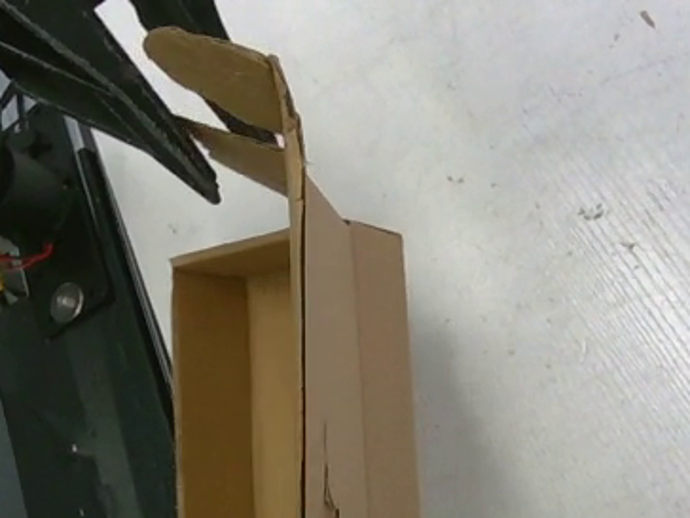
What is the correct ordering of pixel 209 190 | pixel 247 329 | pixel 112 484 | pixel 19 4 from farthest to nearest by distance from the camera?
pixel 112 484
pixel 247 329
pixel 209 190
pixel 19 4

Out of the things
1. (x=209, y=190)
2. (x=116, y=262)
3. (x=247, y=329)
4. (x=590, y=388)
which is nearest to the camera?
(x=209, y=190)

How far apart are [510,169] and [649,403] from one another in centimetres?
14.5

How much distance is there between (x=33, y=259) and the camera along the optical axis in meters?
0.553

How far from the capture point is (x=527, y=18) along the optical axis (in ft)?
1.468

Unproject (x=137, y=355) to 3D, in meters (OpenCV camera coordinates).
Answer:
(-0.140, 0.065, 0.493)

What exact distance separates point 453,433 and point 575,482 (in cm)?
6.5

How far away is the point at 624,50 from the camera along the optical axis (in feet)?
1.369

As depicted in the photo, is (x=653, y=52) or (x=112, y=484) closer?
(x=653, y=52)

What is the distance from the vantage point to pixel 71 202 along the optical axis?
553 mm

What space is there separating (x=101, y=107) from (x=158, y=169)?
0.330m

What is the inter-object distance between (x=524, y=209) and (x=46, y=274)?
0.348 meters

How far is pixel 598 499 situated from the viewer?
35.3 centimetres

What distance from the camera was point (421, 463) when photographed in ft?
1.291

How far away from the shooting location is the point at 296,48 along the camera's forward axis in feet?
1.694

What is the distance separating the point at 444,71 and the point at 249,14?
0.539 feet

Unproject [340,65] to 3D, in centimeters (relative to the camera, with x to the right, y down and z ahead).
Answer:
(-0.4, -12.4, 49.6)

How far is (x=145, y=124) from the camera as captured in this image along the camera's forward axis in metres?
0.196

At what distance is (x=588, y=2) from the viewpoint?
0.434m

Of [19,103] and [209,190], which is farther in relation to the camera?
[19,103]

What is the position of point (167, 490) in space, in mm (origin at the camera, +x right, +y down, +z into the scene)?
(-111, 145, 451)

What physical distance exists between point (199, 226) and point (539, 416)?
10.13 inches
